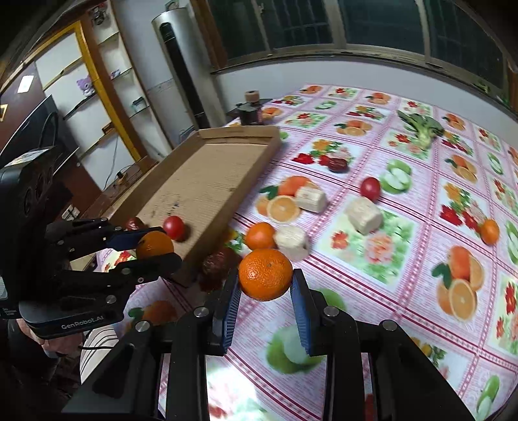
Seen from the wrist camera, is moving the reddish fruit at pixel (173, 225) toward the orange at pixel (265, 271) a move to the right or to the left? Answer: Right
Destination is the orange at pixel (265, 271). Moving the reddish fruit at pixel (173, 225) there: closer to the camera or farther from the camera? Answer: Closer
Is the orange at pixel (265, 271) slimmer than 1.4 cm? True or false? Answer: False
